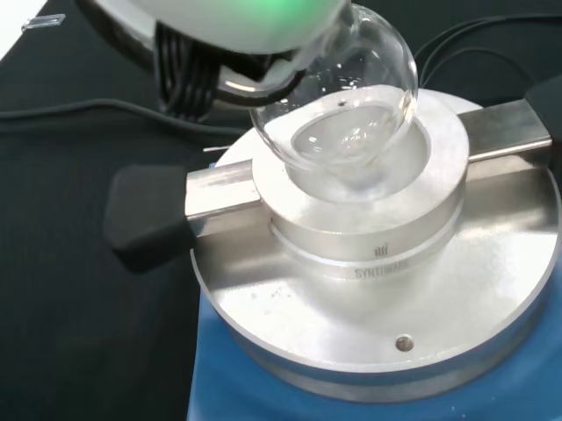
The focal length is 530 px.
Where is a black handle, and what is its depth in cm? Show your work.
Pixel: (147, 228)
Edge pixels: (105, 223), (184, 213)
Size in the image = √((184 − 105)² + (223 − 213)²) = 80 px
Actual size ≈ 2.8 cm
Distance from the camera = focal length × actual size ÷ size in the image = 530 × 2.8 ÷ 80 = 18.6 cm
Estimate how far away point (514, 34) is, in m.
0.414
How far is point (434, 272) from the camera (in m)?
0.186
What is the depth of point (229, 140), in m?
0.390
